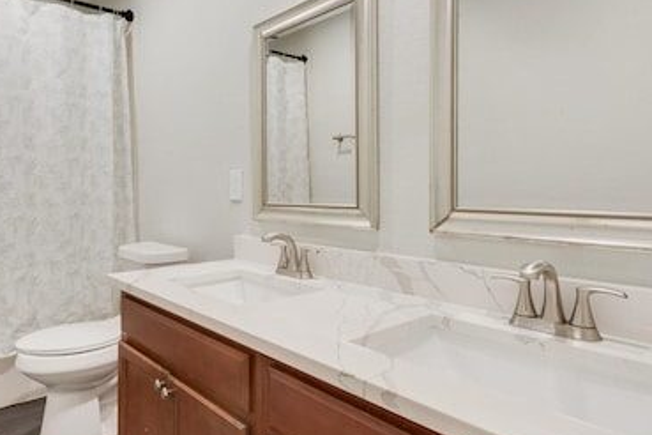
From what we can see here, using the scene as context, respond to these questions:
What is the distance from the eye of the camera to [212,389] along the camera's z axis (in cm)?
104

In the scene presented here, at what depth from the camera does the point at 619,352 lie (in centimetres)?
89

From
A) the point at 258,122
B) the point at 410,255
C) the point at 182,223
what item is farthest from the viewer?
the point at 182,223

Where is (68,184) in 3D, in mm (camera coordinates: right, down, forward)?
(-1400, -178, 2231)

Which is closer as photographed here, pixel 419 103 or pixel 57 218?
pixel 419 103

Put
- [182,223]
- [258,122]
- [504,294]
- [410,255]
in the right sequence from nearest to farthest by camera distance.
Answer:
[504,294] < [410,255] < [258,122] < [182,223]

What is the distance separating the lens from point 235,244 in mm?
1793

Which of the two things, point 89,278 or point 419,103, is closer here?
point 419,103

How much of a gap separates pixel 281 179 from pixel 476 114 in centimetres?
73

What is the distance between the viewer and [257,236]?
1.75 m

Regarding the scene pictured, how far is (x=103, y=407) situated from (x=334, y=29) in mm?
1925

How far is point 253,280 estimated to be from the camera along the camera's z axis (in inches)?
60.8

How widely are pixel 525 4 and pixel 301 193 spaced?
847 millimetres

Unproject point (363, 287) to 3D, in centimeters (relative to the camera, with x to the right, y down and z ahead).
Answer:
(9, 19, 134)

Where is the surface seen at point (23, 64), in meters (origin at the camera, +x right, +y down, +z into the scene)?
(-1.56, -0.79, 2.06)

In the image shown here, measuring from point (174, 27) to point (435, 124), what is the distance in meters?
1.55

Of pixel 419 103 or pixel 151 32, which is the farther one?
pixel 151 32

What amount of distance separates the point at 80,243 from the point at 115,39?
1172 millimetres

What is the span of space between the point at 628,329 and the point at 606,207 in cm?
23

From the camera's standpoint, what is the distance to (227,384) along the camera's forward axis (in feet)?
3.28

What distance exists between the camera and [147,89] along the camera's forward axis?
2.33 meters

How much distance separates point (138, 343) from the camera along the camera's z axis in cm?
134

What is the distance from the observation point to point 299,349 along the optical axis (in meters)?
0.83
